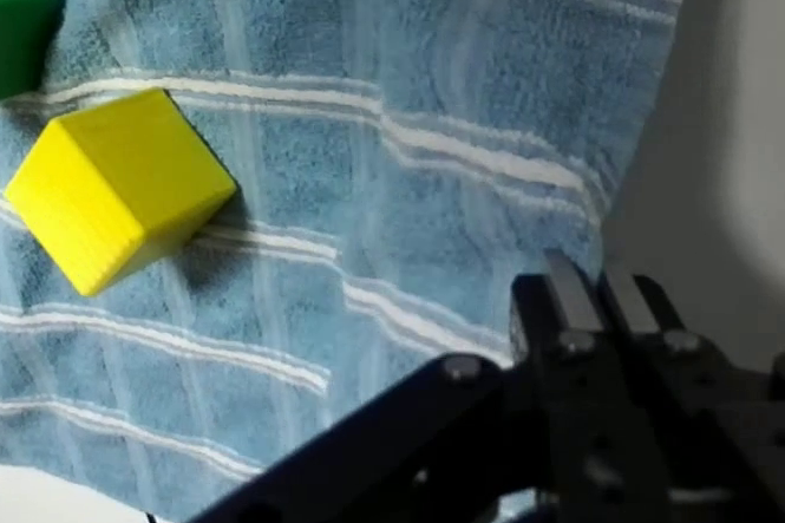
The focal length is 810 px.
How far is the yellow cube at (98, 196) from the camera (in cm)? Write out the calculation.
Physical span ≈ 6.7 cm
Opposite edges: (39, 242), (189, 126)
Span in pixels = √((189 − 39)² + (242 − 126)²) = 190 px
Distance from the camera = focal length × physical span / span in pixels = 810 × 6.7 / 190 = 28.6 cm
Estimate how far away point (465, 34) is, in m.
0.207
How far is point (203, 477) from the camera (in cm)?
38.4
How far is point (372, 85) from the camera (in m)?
0.262
